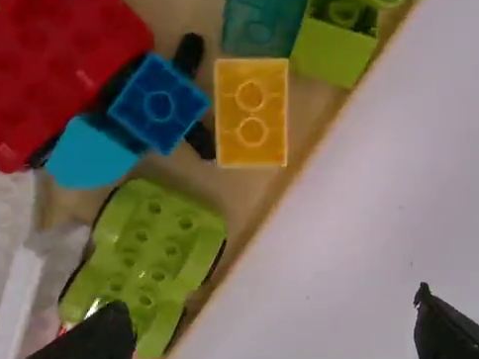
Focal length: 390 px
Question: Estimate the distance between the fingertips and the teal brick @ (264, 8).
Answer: 13.2 cm

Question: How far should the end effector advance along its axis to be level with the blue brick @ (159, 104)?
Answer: 9.7 cm

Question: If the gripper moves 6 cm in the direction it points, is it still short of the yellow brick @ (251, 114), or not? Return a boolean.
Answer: true

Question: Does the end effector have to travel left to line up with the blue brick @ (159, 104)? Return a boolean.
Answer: true

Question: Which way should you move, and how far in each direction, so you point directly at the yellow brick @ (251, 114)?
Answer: left 1.0 cm; up 2.2 cm

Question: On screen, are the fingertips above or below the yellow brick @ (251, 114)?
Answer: below

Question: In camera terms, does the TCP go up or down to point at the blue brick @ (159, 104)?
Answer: up

